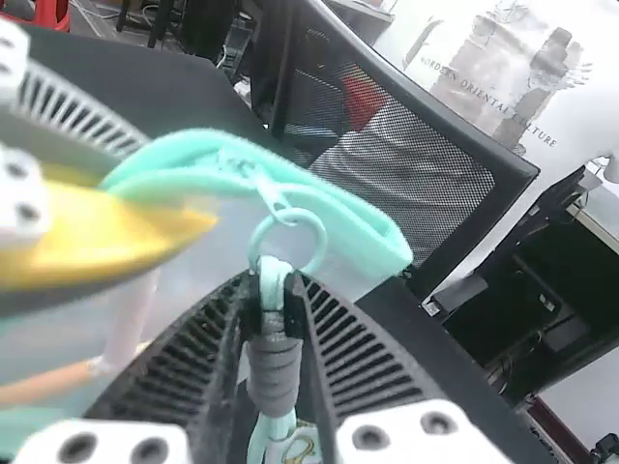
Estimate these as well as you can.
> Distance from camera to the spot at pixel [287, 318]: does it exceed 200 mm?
no
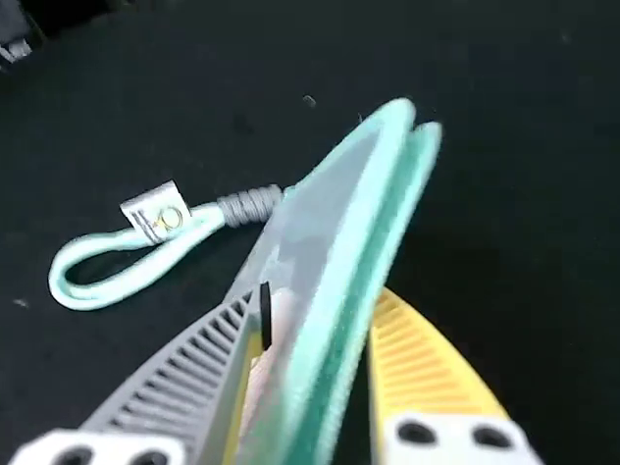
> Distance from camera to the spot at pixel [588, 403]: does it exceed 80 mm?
yes
